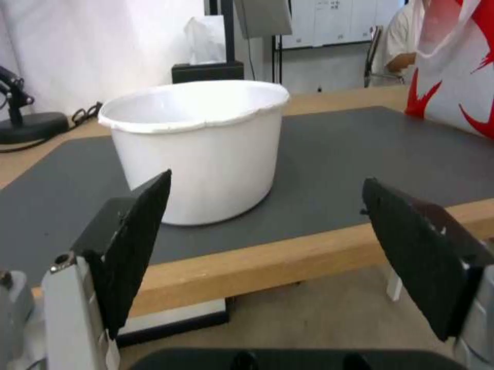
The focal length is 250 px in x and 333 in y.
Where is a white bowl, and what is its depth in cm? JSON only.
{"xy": [198, 149], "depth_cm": 23.9}
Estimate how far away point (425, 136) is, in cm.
48.1
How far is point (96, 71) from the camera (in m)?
0.74
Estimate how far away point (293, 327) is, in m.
1.17
